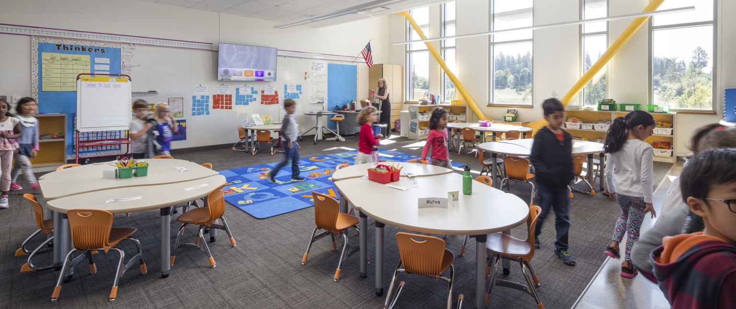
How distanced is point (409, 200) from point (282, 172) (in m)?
4.55

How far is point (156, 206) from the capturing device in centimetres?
296

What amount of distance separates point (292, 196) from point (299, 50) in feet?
22.2

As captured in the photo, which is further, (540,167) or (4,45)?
(4,45)

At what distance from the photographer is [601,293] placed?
9.76 feet

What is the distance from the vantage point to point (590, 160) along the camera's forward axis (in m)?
5.89

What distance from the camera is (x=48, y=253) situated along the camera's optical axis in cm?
363

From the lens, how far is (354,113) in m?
11.9

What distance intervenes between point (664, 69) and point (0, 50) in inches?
508

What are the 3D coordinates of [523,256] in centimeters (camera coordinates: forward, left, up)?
(267, -107, -70)

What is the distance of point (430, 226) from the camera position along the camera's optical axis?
2.43 metres

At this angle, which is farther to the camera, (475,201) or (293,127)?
(293,127)

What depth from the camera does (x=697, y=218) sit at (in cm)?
137

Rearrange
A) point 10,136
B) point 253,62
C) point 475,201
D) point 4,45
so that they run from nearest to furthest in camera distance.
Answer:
point 475,201, point 10,136, point 4,45, point 253,62

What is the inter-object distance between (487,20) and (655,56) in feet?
13.5

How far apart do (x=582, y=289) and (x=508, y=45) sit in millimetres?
8965

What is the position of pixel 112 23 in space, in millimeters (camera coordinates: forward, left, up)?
(8000, 5251, 2697)

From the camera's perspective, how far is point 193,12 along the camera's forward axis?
912 centimetres

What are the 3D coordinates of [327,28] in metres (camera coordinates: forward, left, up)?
(11.87, 1.22, 3.83)

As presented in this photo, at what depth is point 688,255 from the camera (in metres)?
1.03

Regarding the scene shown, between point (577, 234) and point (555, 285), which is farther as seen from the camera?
point (577, 234)

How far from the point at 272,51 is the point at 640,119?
29.8 ft

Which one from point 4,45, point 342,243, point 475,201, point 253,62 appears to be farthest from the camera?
point 253,62
